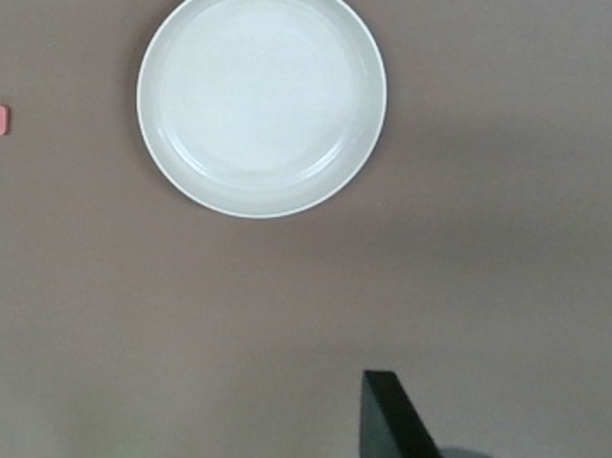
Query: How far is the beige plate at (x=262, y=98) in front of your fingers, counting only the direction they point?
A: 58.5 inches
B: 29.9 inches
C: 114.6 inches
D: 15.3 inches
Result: D
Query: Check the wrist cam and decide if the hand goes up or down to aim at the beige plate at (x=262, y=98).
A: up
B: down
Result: A
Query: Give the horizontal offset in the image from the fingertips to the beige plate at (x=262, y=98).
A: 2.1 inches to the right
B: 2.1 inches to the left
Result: A
